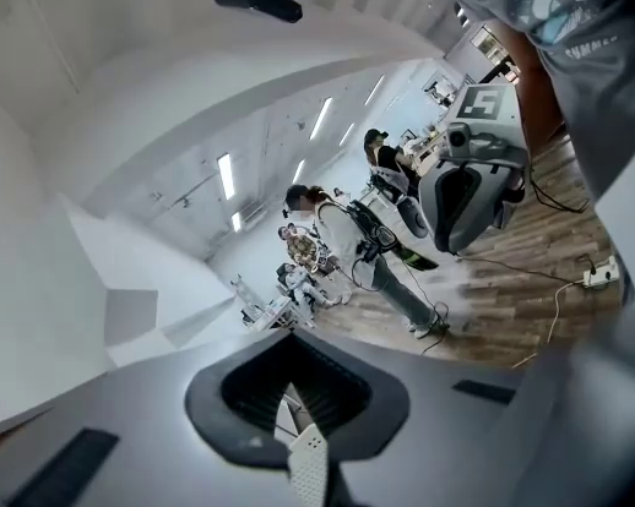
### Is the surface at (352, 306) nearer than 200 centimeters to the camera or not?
no

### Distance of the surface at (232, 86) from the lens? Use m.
0.776 meters

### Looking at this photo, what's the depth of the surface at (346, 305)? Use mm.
2964 millimeters

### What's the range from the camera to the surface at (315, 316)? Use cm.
352.6 centimeters

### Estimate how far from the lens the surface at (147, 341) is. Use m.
0.585 meters

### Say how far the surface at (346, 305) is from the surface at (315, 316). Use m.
0.841 meters

